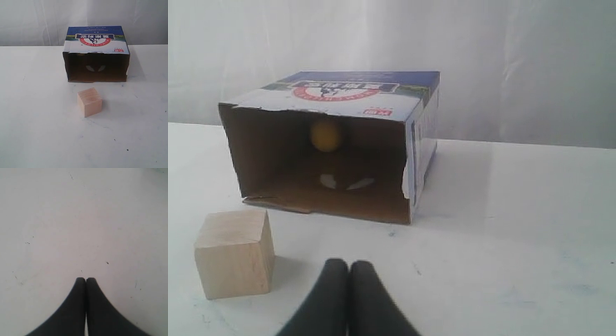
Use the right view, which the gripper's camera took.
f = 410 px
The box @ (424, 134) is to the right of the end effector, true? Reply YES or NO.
YES
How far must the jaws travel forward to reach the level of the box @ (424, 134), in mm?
385 millimetres
